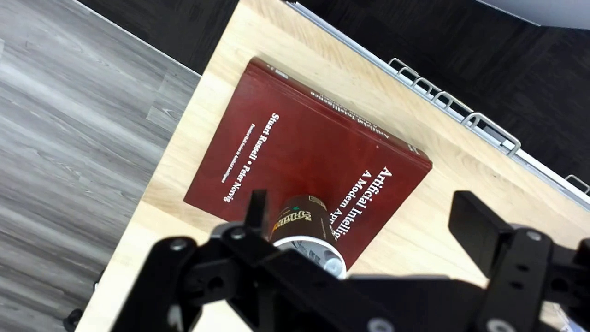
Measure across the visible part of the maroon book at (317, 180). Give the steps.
Actual size ≈ 24.0 cm
Opposite edges: (217, 128), (389, 218)
Size in pixels = √((389 − 217)² + (218 − 128)²) = 194 px
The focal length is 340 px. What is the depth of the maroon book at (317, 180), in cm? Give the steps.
Depth = focal length × actual size / size in pixels = 340 × 24.0 / 194 = 42.1 cm
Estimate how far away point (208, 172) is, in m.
0.412
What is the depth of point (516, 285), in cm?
8.5
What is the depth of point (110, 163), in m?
1.447
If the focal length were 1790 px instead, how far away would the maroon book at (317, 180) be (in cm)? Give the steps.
Depth = focal length × actual size / size in pixels = 1790 × 24.0 / 194 = 221.4 cm
